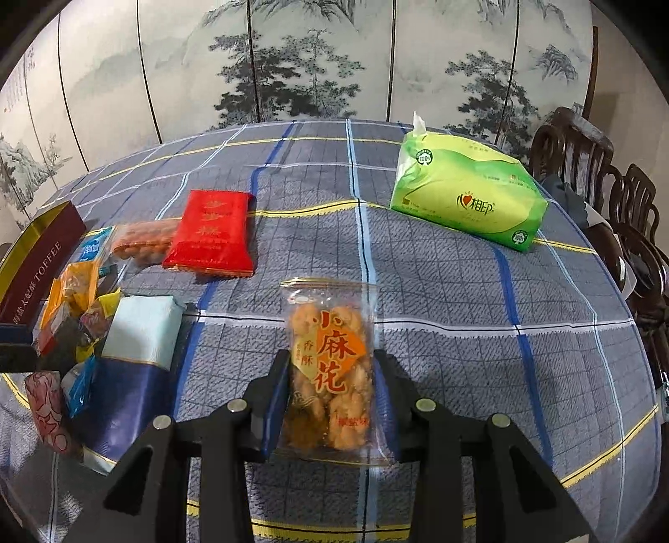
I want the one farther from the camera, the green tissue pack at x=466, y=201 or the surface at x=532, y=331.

The green tissue pack at x=466, y=201.

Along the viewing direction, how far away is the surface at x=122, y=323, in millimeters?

About 120 millimeters.

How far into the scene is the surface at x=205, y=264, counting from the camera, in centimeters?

About 15.4 centimeters.

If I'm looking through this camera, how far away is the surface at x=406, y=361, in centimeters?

About 12.5 centimeters.

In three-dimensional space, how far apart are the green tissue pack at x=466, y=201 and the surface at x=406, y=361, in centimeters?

About 13.1 centimeters.

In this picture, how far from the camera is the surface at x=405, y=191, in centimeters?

About 18.7 centimeters.

